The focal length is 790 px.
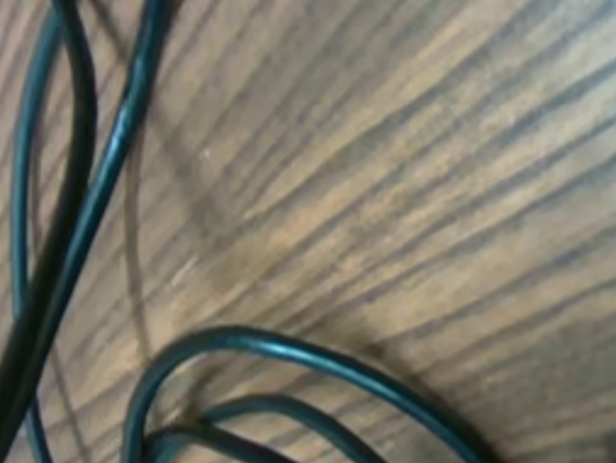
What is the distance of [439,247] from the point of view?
0.14 m

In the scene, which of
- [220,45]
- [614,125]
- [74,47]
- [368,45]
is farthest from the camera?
[74,47]

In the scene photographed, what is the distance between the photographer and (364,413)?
0.16m

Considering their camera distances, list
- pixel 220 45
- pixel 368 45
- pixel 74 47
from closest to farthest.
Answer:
pixel 368 45 < pixel 220 45 < pixel 74 47

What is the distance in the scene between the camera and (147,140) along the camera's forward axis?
19.3cm

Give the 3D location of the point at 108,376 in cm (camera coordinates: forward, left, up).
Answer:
(22.5, 5.2, -3.9)

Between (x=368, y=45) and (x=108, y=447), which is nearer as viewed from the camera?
(x=368, y=45)

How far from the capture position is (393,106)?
0.14 metres

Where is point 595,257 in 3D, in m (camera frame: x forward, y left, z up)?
(0.119, -0.045, -0.004)

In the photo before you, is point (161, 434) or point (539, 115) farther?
point (161, 434)

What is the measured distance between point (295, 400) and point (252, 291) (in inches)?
1.01

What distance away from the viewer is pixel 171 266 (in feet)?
0.64

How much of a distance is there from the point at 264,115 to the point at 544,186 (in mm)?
64

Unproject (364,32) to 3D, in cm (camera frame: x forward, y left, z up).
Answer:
(14.4, -1.1, 3.5)

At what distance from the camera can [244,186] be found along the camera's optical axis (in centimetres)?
17.3

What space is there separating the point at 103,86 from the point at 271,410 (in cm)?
8.5

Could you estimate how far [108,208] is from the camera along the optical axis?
20.9 centimetres

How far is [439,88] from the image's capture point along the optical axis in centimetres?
13.4

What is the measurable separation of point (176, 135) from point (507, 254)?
85 millimetres

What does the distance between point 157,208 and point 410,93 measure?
7.8cm

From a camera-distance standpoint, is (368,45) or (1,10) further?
(1,10)

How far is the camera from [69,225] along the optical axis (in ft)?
0.69
